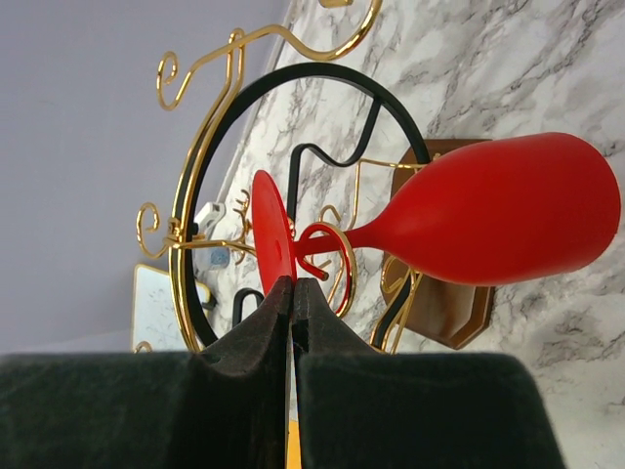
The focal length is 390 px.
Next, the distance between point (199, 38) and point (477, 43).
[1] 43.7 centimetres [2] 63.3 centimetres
[1]
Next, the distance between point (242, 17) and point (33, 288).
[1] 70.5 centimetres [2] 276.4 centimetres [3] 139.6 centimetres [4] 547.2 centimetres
[1]
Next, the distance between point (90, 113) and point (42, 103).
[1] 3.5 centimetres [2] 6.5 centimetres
[2]
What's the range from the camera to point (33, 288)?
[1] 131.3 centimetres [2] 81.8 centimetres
[2]
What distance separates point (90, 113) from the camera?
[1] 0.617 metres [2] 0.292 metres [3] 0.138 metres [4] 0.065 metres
[1]
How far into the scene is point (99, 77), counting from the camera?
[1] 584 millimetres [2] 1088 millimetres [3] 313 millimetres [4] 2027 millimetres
[1]
